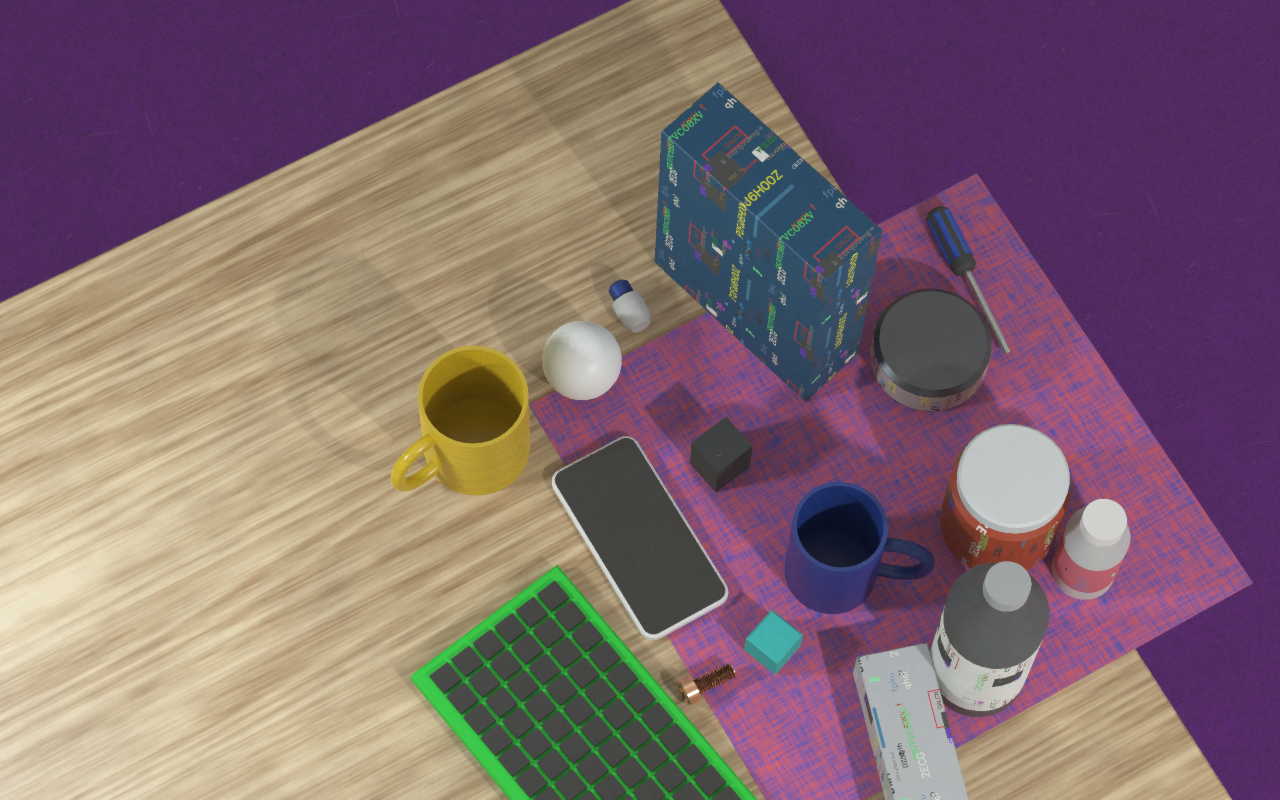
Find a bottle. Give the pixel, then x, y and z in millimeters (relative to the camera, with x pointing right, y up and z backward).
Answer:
(988, 638), at (228, -156, -2134)

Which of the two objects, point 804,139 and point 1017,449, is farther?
point 804,139

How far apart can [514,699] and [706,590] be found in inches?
6.18

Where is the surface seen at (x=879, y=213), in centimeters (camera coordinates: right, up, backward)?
(24.3, 18.9, -331.2)

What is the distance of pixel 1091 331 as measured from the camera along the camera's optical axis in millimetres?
3266

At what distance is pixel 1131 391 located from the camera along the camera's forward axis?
3.24m

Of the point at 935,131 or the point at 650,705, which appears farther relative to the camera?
the point at 935,131

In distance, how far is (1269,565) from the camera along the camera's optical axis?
3.17 metres

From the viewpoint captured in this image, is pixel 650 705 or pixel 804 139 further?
pixel 804 139

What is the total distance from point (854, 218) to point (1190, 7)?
134.1 cm

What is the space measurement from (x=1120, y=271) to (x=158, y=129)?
989 millimetres

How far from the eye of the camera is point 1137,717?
2.27 meters

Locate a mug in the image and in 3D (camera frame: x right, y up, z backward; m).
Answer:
(844,549), at (0.144, -0.106, -2.303)

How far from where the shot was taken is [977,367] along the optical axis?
232.5cm

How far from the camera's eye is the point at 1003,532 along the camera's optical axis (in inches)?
87.65

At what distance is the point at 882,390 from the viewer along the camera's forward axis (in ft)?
7.72

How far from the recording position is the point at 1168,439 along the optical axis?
10.573 feet

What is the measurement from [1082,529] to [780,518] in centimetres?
22.4

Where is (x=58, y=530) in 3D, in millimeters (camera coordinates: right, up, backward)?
(-411, -92, -2303)
